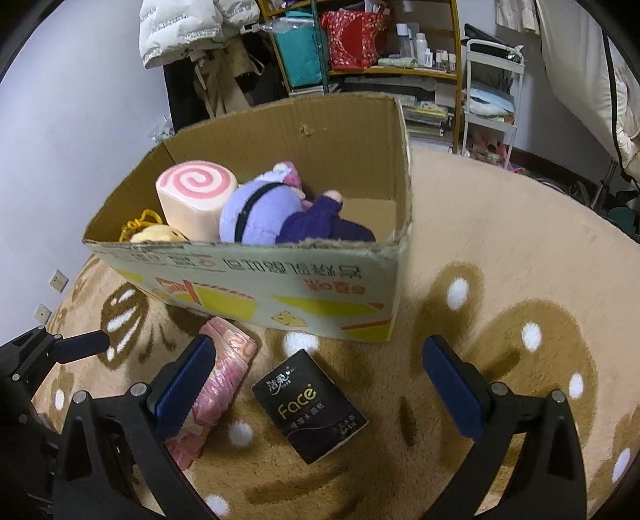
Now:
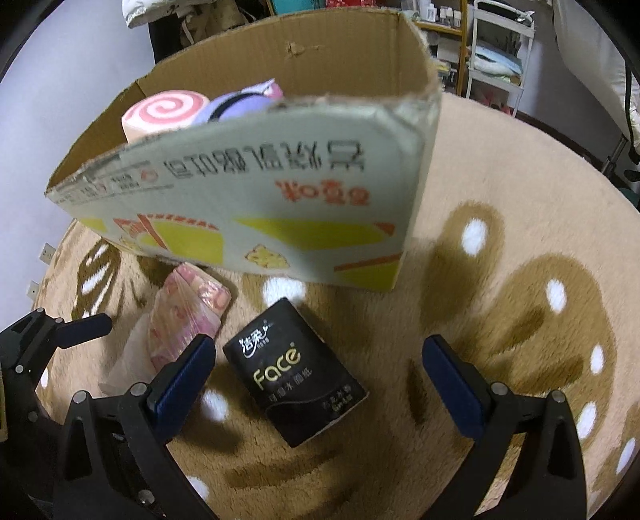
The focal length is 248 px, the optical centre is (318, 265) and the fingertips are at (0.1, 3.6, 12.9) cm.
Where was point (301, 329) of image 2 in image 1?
[316, 373]
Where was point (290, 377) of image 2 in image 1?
[308, 410]
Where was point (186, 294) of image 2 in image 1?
[219, 343]
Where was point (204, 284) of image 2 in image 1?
[235, 336]
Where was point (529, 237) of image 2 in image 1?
[507, 288]
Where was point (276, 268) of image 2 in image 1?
[296, 326]
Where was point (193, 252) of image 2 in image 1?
[226, 310]
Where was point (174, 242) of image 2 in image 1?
[210, 301]
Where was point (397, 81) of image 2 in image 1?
[393, 165]
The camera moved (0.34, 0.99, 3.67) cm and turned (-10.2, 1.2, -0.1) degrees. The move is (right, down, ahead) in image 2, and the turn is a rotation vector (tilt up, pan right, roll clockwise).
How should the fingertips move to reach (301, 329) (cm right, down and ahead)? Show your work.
In image 1: (316, 373)
Lens distortion: small
Corrected for the turn = (316, 373) rotated by (10.2, -1.2, 0.1) degrees = (311, 324)
Disparity in x = 311 - 301 = 10 px
Pixels from centre = 311 - 318 = -7 px
Depth = (focal length * move right - pixels from centre * move ahead) / disparity = (248 * 0.34 - (-7) * 3.67) / 10 = (84.32 - (-25.69)) / 10 = 110.01 / 10 = 11.0 cm
Right of the camera = (x - centre x) * depth / focal length = (301 - 318) * 11.0 / 248 = -0.8 cm
Down from the camera = (y - centre y) * depth / focal length = (329 - 265) * 11.0 / 248 = 2.8 cm
From the fingertips = (right, down, depth) - fingertips = (-0.8, 2.8, 11.0) - (0.1, 3.6, 12.9) = (-0.9, -0.8, -1.9) cm
Would the fingertips close on that exact spot? maybe
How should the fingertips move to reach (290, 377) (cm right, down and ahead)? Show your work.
In image 1: (308, 410)
Lens distortion: too large to triangulate
Depth: about 10.4 cm
Right of the camera: about -1.3 cm
Down from the camera: about 5.1 cm
From the fingertips = (right, down, depth) - fingertips = (-1.3, 5.1, 10.4) - (0.1, 3.6, 12.9) = (-1.4, 1.5, -2.5) cm
Would the fingertips close on that exact spot? maybe
